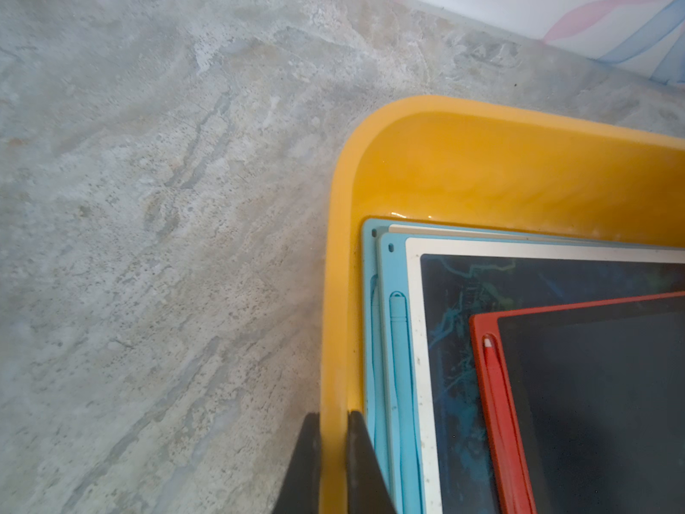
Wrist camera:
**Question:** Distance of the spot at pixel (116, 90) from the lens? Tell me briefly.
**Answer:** I'd estimate 0.169 m.

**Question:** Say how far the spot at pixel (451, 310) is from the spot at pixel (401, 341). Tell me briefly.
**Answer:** About 0.033 m apart.

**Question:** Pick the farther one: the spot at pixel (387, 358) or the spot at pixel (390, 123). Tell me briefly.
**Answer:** The spot at pixel (387, 358) is further away.

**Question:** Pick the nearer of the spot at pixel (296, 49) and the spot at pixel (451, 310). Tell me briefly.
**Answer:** Pretty sure it's the spot at pixel (451, 310).

